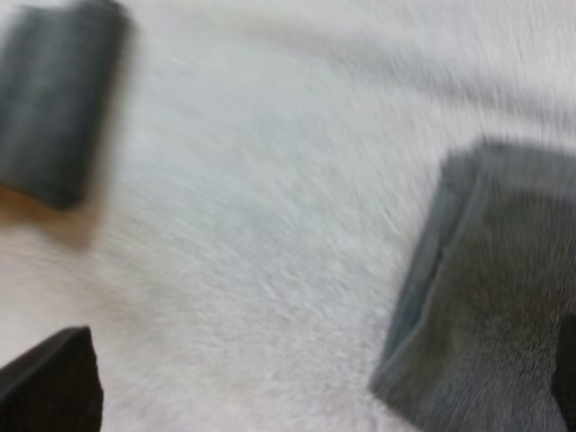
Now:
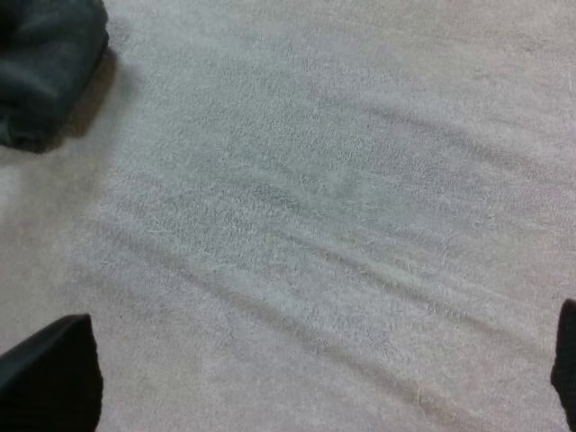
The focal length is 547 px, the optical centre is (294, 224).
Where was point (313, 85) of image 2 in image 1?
[429, 69]
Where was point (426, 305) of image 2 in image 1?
out of view
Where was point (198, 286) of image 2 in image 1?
out of view
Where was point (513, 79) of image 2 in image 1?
out of view
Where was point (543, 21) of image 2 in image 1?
out of view
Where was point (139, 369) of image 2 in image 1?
out of view
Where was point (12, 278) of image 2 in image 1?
hidden
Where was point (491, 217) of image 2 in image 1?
out of view
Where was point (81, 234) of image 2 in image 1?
[112, 326]
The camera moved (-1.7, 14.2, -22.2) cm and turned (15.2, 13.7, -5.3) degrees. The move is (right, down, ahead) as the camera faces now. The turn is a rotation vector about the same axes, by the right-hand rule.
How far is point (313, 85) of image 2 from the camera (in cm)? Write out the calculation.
In image 1: (429, 69)
Lens distortion: small
With the camera's turn undone = (429, 69) rotated by (-15.2, -13.7, 5.3) degrees = (299, 227)
Shift in y = 227 - 85 = 142 px
Pixels from centre = 227 - 224 = 3 px
Depth = (focal length * move down - pixels from centre * move ahead) / shift = (547 * 14.2 - 3 * (-22.2)) / 142 = (7767.4 - (-66.6)) / 142 = 7834 / 142 = 55.2 cm
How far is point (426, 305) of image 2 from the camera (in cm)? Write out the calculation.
In image 1: out of view, so can't triangulate
Depth by eye ≈ 43.1 cm
